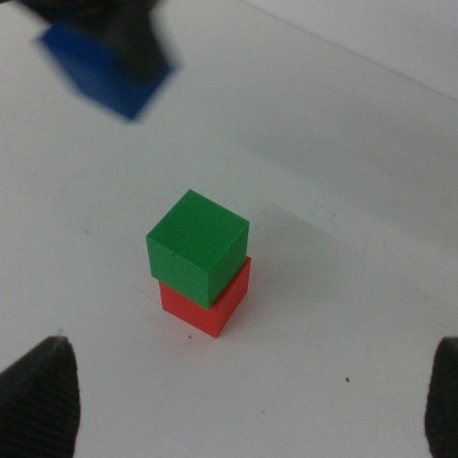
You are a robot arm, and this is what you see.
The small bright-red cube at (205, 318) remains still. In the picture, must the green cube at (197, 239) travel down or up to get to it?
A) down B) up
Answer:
A) down
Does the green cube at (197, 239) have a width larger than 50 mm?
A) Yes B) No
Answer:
A) Yes
